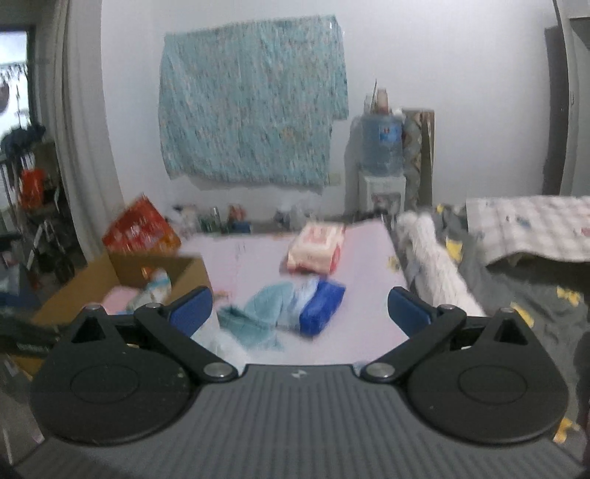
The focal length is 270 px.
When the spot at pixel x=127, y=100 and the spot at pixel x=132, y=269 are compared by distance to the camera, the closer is the spot at pixel x=132, y=269.
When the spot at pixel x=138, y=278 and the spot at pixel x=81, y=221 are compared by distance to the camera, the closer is the spot at pixel x=138, y=278.
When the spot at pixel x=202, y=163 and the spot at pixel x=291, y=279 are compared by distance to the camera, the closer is the spot at pixel x=291, y=279.
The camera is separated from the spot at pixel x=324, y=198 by two hundred ten centimetres.
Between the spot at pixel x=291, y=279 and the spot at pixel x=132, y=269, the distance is thirty-nine centimetres.
